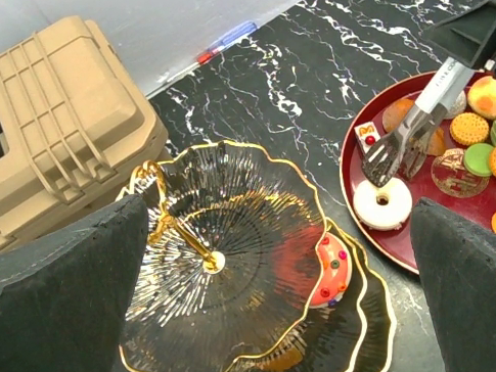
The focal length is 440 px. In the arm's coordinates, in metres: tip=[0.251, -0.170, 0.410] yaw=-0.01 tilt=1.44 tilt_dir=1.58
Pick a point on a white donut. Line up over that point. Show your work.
White donut: pixel (380, 204)
Where the gripper would land: (335, 335)
Gap right in the image: about 0.058 m
Gap up in the image: about 0.169 m
Image right, in the arm's axes = (cos(yaw), sin(yaw)) = (cos(-0.01), sin(-0.01)) = (1.000, -0.010)
Image up, in the arm's axes = (-sin(yaw), cos(yaw)) = (0.010, 1.000)
Move = gap right * image right + gap up * image up = 0.058 * (1.000, -0.010) + 0.169 * (0.010, 1.000) = (0.060, 0.168) m
Target = tip + move = (0.251, -0.170) + (0.060, 0.168) = (0.311, -0.002) m
Distance to move = sqrt(0.060^2 + 0.168^2) = 0.178 m
Lined up to begin with (within 0.02 m)? 0.178 >= 0.02, so no
